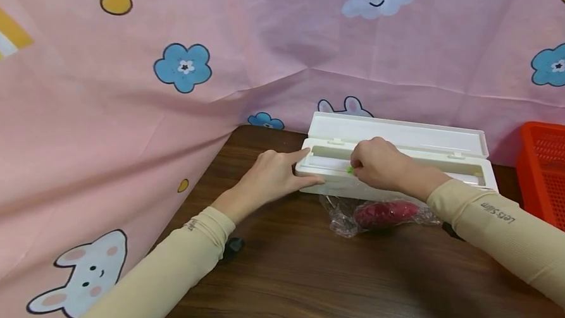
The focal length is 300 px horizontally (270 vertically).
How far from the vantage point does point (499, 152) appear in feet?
1.866

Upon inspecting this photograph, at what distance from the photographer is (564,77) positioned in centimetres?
43.4

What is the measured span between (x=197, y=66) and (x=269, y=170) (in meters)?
0.201

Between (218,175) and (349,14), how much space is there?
0.396 m

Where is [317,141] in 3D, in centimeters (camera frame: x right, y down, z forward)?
(6.6, -3.6, 56.4)

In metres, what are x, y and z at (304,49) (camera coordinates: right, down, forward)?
(0.040, -0.209, 0.544)

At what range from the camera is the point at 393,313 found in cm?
39.6

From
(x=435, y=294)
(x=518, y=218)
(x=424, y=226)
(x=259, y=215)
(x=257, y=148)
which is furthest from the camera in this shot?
(x=257, y=148)

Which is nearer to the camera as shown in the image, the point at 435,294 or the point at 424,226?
the point at 435,294

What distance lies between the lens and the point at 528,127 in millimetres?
499

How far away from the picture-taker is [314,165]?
0.529m

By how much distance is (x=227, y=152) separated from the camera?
66.7 cm

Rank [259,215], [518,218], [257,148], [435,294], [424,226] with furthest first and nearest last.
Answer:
1. [257,148]
2. [259,215]
3. [424,226]
4. [435,294]
5. [518,218]

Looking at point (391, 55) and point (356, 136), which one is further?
point (356, 136)

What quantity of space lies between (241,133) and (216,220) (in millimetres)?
338

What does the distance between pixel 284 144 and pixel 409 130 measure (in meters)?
0.268

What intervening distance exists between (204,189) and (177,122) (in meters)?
0.153

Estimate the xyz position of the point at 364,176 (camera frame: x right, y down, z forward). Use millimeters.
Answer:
(114, 28, 416)

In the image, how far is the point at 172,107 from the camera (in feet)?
1.644

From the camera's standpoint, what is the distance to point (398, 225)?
19.38 inches

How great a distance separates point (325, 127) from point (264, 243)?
0.258 metres

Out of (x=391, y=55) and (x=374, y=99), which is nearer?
(x=391, y=55)

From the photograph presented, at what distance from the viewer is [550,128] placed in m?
0.509
